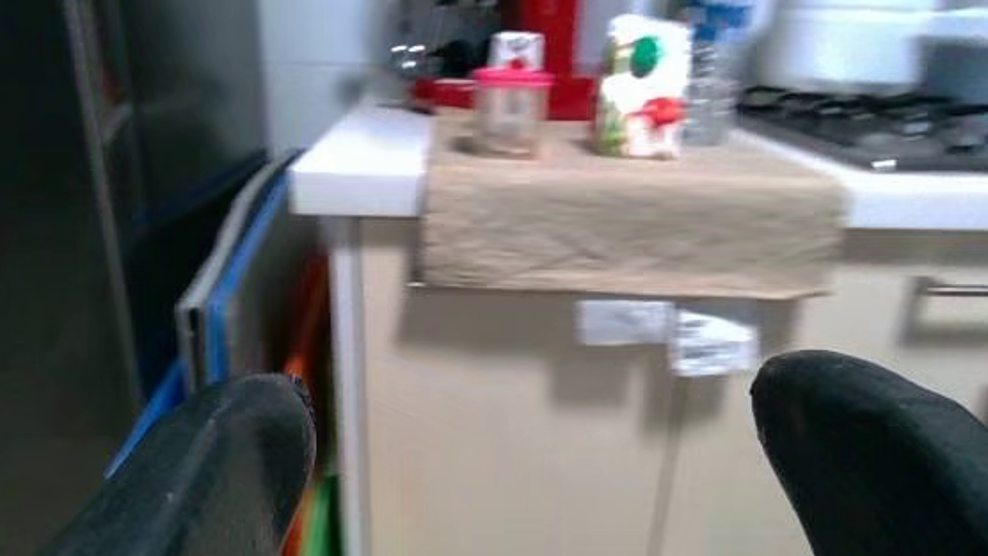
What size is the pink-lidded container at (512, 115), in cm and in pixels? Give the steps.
Actual span ≈ 6.6 cm
Opposite edges: (512, 68), (512, 155)
Span in the image = 155 - 68 = 87 px
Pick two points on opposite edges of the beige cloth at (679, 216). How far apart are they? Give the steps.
Actual span ≈ 31.4 cm
Opposite edges: (427, 198), (840, 228)
Span in the image = √((840 - 427)² + (228 - 198)²) = 414 px
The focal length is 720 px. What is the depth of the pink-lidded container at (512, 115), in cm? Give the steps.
Distance = focal length × actual span / span in the image = 720 × 6.6 / 87 = 54.6 cm
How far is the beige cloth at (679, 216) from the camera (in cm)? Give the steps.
Distance = focal length × actual span / span in the image = 720 × 31.4 / 414 = 54.6 cm
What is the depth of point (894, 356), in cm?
61.5
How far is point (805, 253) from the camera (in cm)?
55.1
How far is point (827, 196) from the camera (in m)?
0.539
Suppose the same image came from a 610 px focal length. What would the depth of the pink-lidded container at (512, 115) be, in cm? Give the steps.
Distance = focal length × actual span / span in the image = 610 × 6.6 / 87 = 46.3 cm
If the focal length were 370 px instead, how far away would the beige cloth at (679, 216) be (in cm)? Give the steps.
Distance = focal length × actual span / span in the image = 370 × 31.4 / 414 = 28.1 cm
